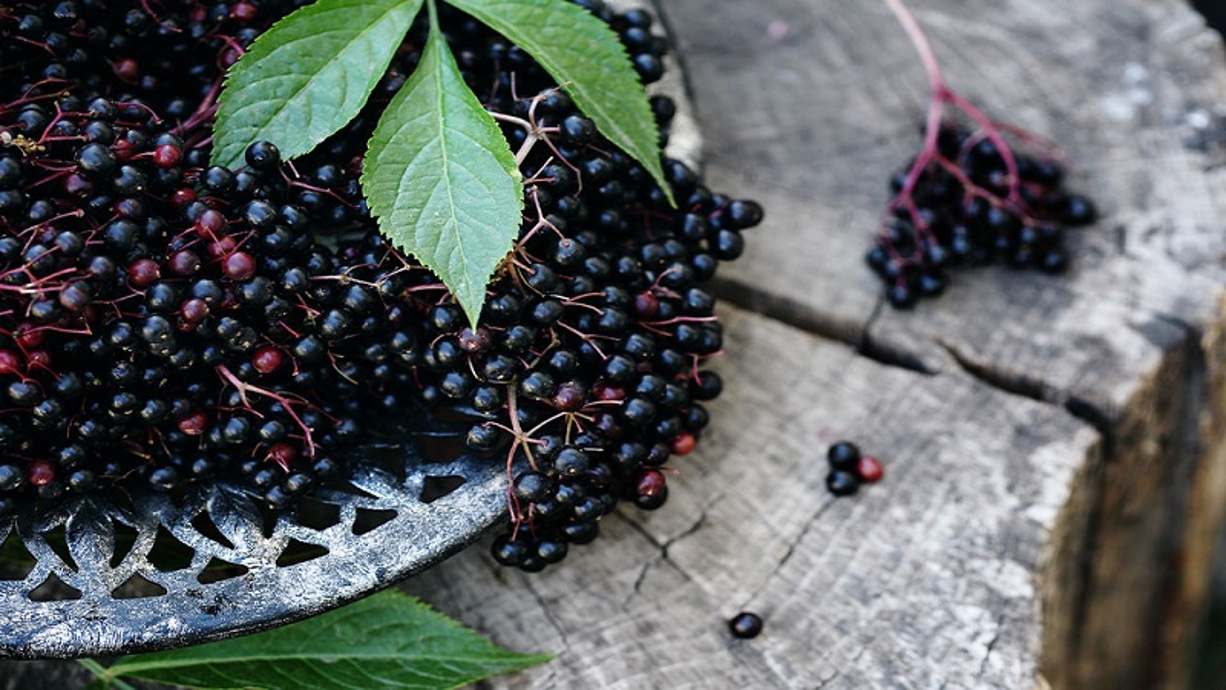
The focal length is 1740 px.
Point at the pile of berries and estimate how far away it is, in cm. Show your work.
Position in the image: (973, 213)
Edges: (868, 253), (1062, 181)
Span in the image = √((1062 − 868)² + (253 − 181)²) = 207 px
Actual span ≈ 4.2 cm
Distance from the camera = focal length × actual span ÷ span in the image = 1740 × 4.2 ÷ 207 = 35.3 cm
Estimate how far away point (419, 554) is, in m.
0.279
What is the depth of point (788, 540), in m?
0.319
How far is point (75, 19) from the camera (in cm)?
28.7
